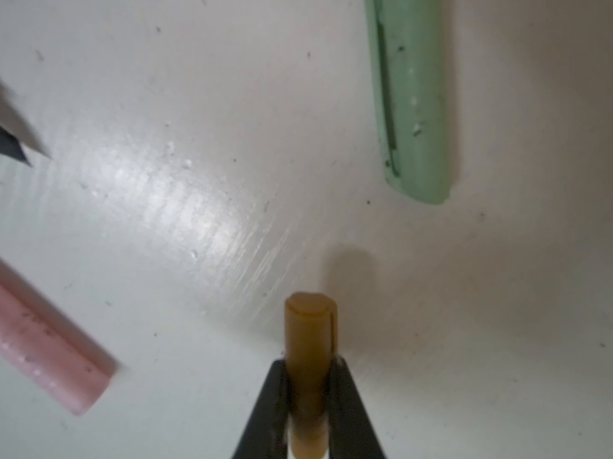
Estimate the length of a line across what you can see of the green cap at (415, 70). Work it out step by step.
Actual size ≈ 1.7 cm
Edges: (371, 73), (445, 68)
Size in pixels = √((445 − 371)² + (73 − 68)²) = 74 px
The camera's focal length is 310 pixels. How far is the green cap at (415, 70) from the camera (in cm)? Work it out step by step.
Distance from the camera = focal length × actual size / size in pixels = 310 × 1.7 / 74 = 7.1 cm
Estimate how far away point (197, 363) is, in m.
0.109
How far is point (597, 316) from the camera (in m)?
0.101
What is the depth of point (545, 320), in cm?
10.2
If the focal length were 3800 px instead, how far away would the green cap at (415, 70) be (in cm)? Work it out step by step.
Distance from the camera = focal length × actual size / size in pixels = 3800 × 1.7 / 74 = 87.3 cm
